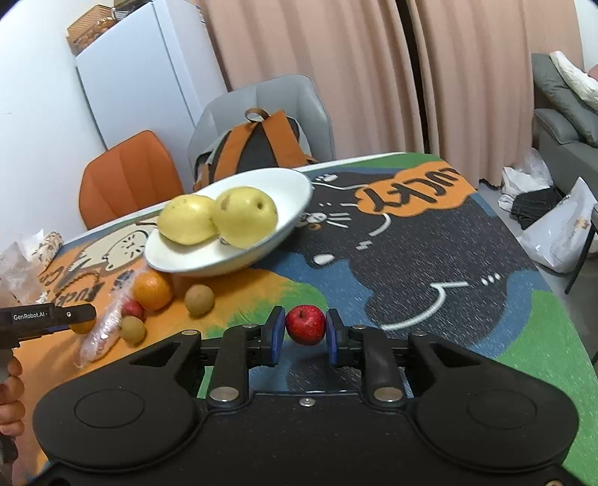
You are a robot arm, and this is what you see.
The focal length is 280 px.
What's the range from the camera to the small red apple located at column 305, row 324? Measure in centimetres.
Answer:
12 cm.
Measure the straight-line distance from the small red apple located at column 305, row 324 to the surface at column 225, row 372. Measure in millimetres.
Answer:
60 mm.
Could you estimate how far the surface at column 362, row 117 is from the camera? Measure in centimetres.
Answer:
136 cm.
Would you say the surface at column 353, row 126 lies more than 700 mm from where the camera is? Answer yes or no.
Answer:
Yes.
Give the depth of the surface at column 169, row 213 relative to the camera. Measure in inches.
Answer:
11 in.
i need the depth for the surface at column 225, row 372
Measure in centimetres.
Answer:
7 cm.
